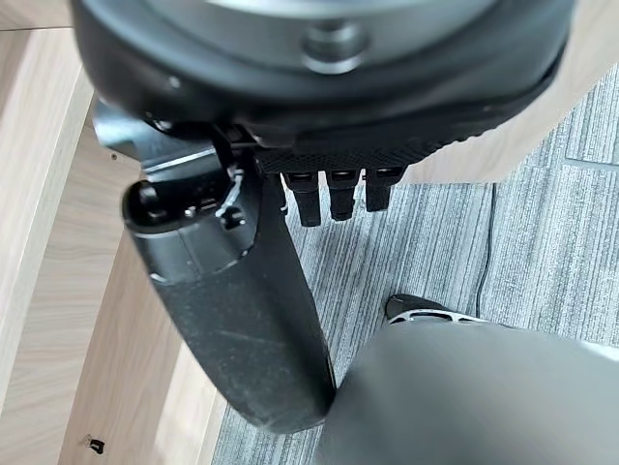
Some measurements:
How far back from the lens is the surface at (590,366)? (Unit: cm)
6.4 centimeters
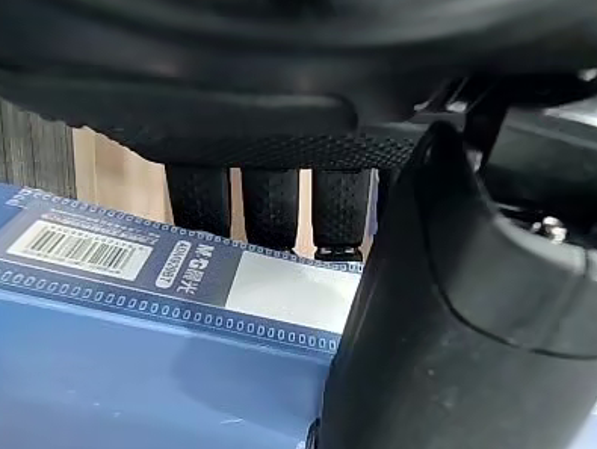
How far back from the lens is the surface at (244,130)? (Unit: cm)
6.6 centimeters
